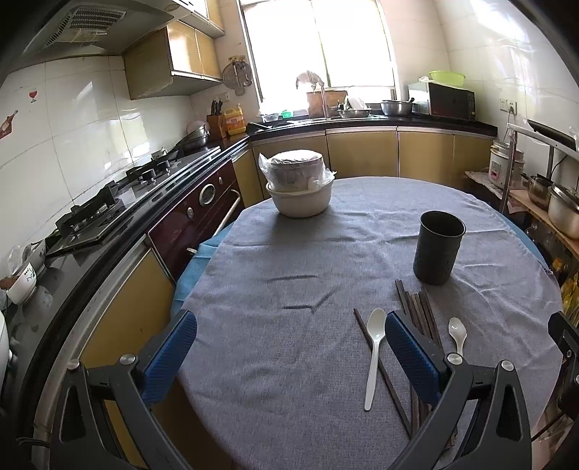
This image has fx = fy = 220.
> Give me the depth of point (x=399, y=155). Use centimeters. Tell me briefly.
Looks like 112.6 centimeters.
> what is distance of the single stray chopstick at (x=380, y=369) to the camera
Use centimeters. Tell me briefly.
About 23.6 centimeters from the camera.
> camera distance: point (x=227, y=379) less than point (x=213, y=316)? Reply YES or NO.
YES
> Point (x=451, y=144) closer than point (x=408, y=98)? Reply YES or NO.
YES
